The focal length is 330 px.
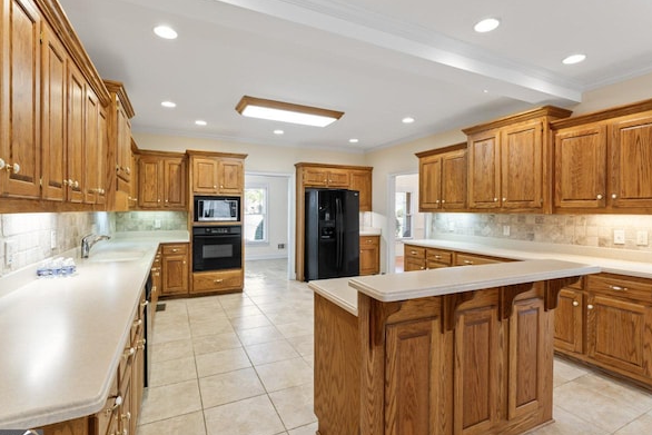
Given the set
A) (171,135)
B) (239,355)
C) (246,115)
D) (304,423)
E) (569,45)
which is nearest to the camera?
(304,423)

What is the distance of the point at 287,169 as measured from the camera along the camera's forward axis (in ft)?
20.3

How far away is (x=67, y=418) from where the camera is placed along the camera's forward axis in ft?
2.64

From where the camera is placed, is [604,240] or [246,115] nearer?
[604,240]

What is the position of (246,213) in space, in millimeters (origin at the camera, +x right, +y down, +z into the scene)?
(-2082, -118, 8600)

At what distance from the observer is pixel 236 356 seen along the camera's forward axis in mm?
3102

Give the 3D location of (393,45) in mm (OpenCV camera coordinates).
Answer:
(472, -1206, 2272)

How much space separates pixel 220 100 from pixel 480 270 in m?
3.38

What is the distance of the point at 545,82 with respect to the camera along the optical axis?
10.3 ft

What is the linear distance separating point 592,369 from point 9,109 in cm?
412

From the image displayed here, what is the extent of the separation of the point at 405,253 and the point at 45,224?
4.23 metres

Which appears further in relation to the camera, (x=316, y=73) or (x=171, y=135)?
(x=171, y=135)

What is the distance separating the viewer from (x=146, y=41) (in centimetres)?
254

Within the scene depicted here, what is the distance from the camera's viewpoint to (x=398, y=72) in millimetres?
3112

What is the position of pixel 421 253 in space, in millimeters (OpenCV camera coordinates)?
(1360, 507, 4653)

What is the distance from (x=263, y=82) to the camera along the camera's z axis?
10.9ft

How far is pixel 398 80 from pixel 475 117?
1.76m

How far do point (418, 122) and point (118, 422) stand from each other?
15.5 ft

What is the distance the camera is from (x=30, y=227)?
206 centimetres

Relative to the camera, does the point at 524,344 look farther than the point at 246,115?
No

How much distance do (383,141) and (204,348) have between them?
4526 mm

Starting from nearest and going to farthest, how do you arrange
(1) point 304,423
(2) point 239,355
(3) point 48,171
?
1. (3) point 48,171
2. (1) point 304,423
3. (2) point 239,355

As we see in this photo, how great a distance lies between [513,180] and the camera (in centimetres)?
361
